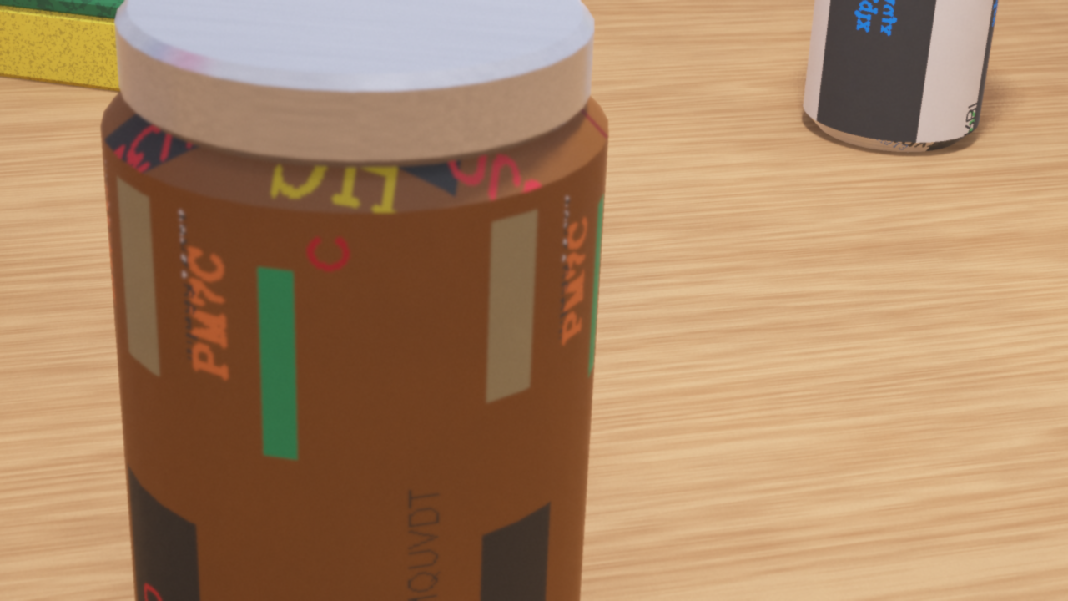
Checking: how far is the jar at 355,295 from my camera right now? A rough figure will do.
27 cm
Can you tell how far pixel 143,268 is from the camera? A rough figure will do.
28 cm
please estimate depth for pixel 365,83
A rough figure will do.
26 cm
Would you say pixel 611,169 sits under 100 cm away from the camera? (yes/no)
yes
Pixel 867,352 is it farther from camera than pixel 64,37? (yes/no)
no
